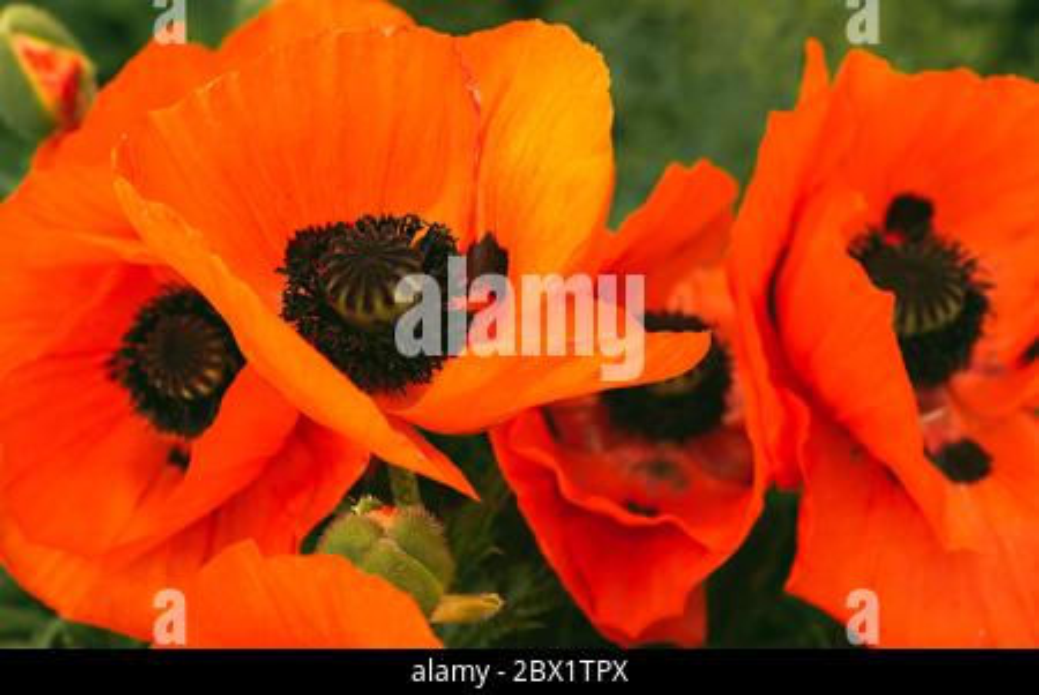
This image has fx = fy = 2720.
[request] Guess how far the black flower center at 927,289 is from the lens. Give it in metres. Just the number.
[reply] 0.577
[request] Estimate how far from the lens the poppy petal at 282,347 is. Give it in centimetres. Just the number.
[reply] 46.9
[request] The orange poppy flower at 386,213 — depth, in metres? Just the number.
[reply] 0.564
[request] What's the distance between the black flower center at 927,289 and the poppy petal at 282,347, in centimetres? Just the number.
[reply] 16.7
